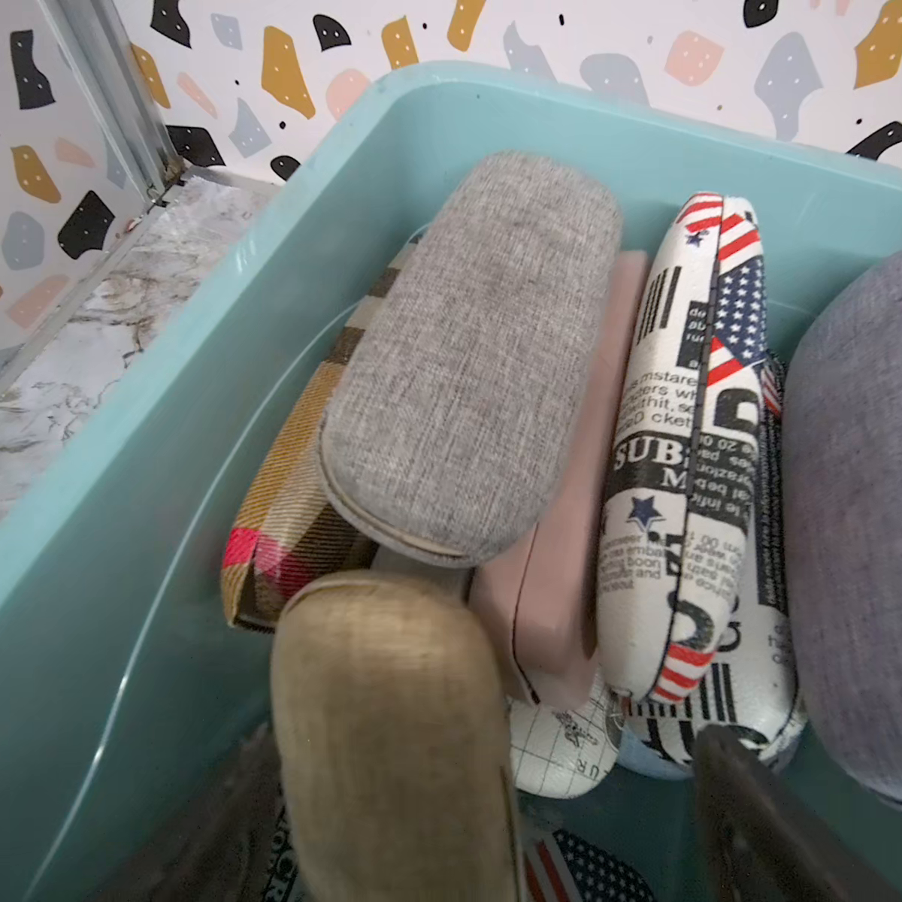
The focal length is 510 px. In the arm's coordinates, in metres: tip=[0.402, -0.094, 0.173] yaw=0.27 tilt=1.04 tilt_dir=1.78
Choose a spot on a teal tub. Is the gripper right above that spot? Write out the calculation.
Teal tub: pixel (83, 625)
Going straight down, the gripper lands at: (476, 761)
Gap right in the image ≈ -0.086 m
Gap up in the image ≈ 0.024 m
Image right, in the arm's axes = (cos(yaw), sin(yaw)) = (cos(0.27), sin(0.27)) = (0.964, 0.267)
Image up, in the arm's axes = (-sin(yaw), cos(yaw)) = (-0.267, 0.964)
Move = gap right · image right + gap up · image up = -0.086 · (0.964, 0.267) + 0.024 · (-0.267, 0.964) = (-0.089, 0.000) m
Goal = tip + move = (0.402, -0.094) + (-0.089, 0.000) = (0.313, -0.094) m
Distance to move = √((-0.089)² + 0.000²) = 0.089 m
Lined up (within 0.02 m)? 0.089 ≥ 0.02, so no
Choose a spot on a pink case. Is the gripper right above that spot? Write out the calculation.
Pink case: pixel (557, 562)
Going straight down, the gripper lands at: (476, 761)
Gap right in the image ≈ 0.022 m
Gap up in the image ≈ 0.046 m
Image right, in the arm's axes = (cos(yaw), sin(yaw)) = (cos(0.27), sin(0.27)) = (0.964, 0.267)
Image up, in the arm's axes = (-sin(yaw), cos(yaw)) = (-0.267, 0.964)
Move = gap right · image right + gap up · image up = 0.022 · (0.964, 0.267) + 0.046 · (-0.267, 0.964) = (0.009, 0.050) m
Goal = tip + move = (0.402, -0.094) + (0.009, 0.050) = (0.411, -0.044) m
Distance to move = √(0.009² + 0.050²) = 0.051 m
Lined up (within 0.02 m)? 0.051 ≥ 0.02, so no
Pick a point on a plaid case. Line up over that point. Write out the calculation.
Plaid case: pixel (285, 501)
Going straight down, the gripper lands at: (476, 761)
Gap right in the image ≈ -0.052 m
Gap up in the image ≈ 0.059 m
Image right, in the arm's axes = (cos(yaw), sin(yaw)) = (cos(0.27), sin(0.27)) = (0.964, 0.267)
Image up, in the arm's axes = (-sin(yaw), cos(yaw)) = (-0.267, 0.964)
Move = gap right · image right + gap up · image up = -0.052 · (0.964, 0.267) + 0.059 · (-0.267, 0.964) = (-0.066, 0.043) m
Goal = tip + move = (0.402, -0.094) + (-0.066, 0.043) = (0.336, -0.051) m
Distance to move = √((-0.066)² + 0.043²) = 0.079 m
Lined up to begin with (within 0.02 m)? 0.079 ≥ 0.02, so no
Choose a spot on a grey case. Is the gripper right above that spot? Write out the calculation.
Grey case: pixel (473, 351)
Going straight down, the gripper lands at: (476, 761)
Gap right in the image ≈ -0.004 m
Gap up in the image ≈ 0.084 m
Image right, in the arm's axes = (cos(yaw), sin(yaw)) = (cos(0.27), sin(0.27)) = (0.964, 0.267)
Image up, in the arm's axes = (-sin(yaw), cos(yaw)) = (-0.267, 0.964)
Move = gap right · image right + gap up · image up = -0.004 · (0.964, 0.267) + 0.084 · (-0.267, 0.964) = (-0.026, 0.080) m
Goal = tip + move = (0.402, -0.094) + (-0.026, 0.080) = (0.376, -0.014) m
Distance to move = √((-0.026)² + 0.080²) = 0.084 m
Lined up (within 0.02 m)? 0.084 ≥ 0.02, so no
